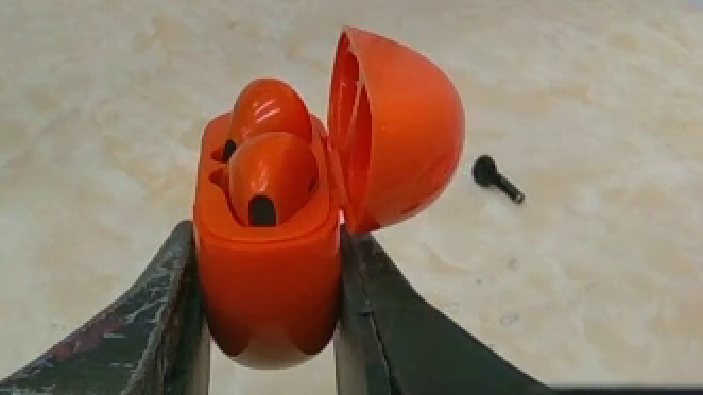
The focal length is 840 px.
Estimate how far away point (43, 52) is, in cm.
51.8
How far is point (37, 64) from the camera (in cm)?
50.6
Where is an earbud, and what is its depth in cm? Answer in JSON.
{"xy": [272, 166], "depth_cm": 11.7}
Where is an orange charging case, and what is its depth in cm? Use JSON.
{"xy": [389, 143], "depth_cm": 10.9}
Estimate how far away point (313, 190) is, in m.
0.118
